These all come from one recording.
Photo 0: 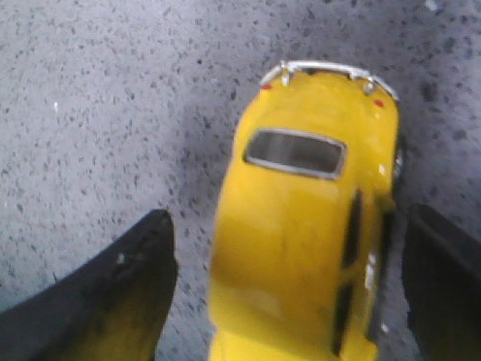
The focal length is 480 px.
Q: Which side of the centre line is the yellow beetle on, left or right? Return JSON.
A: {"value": "right"}
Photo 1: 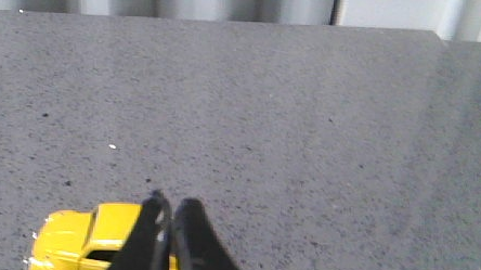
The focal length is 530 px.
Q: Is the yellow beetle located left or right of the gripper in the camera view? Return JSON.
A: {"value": "left"}
